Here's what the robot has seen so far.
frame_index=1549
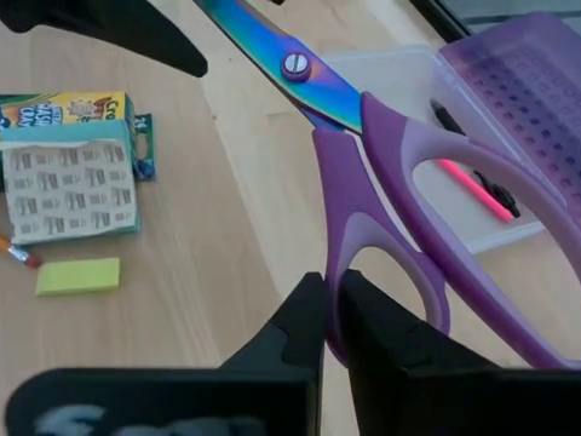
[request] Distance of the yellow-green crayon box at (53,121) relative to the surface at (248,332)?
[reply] 0.201 metres
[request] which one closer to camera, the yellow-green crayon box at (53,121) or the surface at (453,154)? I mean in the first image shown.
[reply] the surface at (453,154)
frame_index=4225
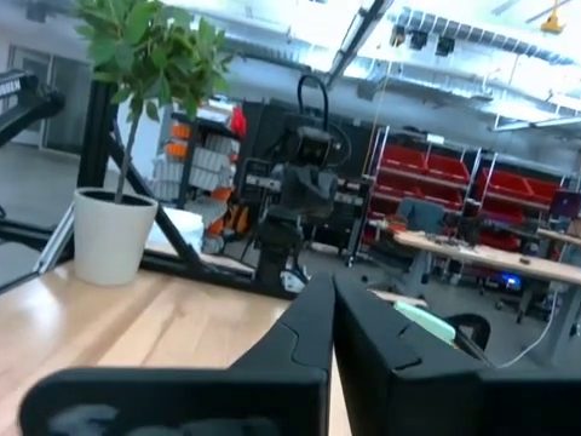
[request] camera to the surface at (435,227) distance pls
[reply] 3.124 metres
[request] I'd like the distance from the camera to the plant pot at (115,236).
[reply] 0.605 metres
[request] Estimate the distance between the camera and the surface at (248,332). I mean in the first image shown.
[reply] 0.246 metres
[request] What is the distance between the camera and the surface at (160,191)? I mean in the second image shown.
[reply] 2.605 metres
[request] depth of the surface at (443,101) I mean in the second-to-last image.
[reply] 0.379 metres
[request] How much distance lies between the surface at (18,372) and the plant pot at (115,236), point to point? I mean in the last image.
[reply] 0.253 metres
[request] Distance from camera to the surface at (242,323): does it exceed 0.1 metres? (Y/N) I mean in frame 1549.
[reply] Y
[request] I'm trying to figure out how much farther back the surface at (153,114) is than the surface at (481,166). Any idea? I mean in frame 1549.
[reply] 0.220 metres
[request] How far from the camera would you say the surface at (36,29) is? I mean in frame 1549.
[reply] 0.372 metres
